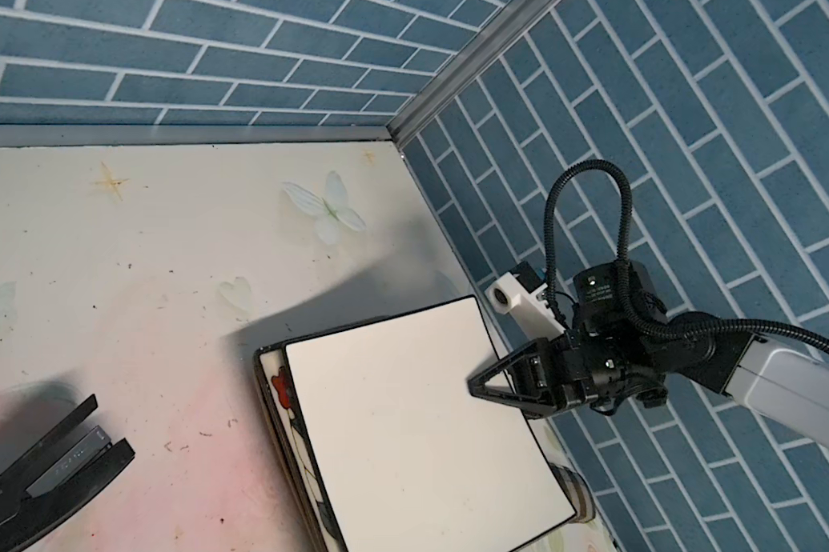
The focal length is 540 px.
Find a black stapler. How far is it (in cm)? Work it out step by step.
Location: (62, 474)
Opposite edges: (13, 463), (64, 520)
Size in the image = sqrt((64 - 13)^2 + (520 - 463)^2) = 76 px
Physical size: about 4.1 cm
Distance = focal length * physical size / size in the image = 540 * 4.1 / 76 = 29.1 cm
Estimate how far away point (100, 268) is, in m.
0.404
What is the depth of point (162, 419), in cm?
38.9
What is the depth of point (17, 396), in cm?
33.4
